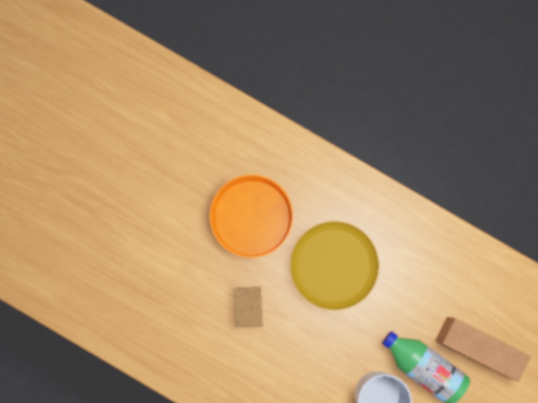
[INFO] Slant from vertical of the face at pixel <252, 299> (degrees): 90
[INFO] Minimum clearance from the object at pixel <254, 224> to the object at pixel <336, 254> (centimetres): 2
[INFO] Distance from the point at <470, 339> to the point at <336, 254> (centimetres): 28
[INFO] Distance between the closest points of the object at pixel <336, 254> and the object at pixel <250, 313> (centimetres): 6
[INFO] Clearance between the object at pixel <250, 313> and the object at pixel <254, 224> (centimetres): 5
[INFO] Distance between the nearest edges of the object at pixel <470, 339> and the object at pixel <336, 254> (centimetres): 14
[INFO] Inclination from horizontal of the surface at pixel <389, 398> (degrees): 1
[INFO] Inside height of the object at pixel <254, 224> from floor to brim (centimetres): 3
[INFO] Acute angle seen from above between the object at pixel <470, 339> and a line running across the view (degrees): 27
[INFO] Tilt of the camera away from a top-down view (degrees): 7
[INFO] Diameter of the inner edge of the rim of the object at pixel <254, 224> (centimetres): 14
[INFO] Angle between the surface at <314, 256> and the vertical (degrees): 90
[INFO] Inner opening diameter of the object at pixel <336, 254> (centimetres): 16
